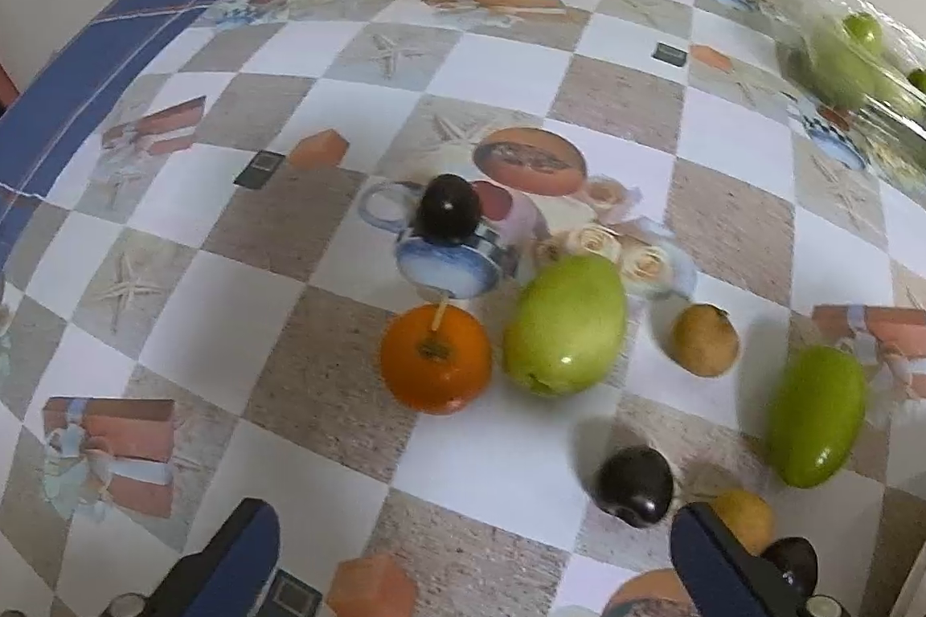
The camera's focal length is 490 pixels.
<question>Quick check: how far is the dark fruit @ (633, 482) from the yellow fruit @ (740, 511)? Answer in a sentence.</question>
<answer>The distance is about 3.9 cm.</answer>
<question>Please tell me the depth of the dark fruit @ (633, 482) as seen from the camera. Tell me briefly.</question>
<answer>About 14.3 cm.</answer>
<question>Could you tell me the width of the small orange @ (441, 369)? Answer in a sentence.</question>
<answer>I'd put it at 3.5 cm.</answer>
